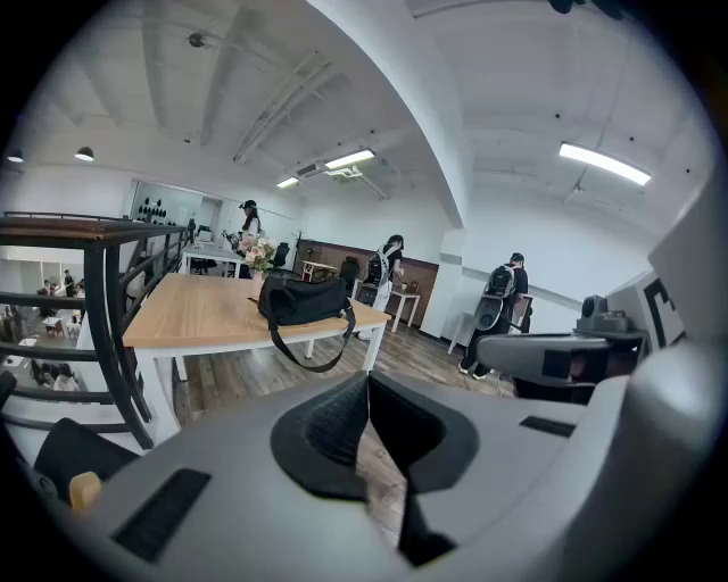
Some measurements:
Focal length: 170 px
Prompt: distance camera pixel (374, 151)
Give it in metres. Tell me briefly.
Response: The distance from the camera to pixel (374, 151) is 2.52 m.

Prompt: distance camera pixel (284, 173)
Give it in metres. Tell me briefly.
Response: The distance from the camera to pixel (284, 173) is 4.61 m.

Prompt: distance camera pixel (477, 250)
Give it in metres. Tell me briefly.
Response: The distance from the camera to pixel (477, 250) is 2.68 m.

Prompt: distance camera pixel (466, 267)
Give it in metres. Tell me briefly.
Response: The distance from the camera to pixel (466, 267) is 2.80 m.

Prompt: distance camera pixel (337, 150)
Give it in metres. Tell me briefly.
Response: The distance from the camera to pixel (337, 150) is 3.12 m.

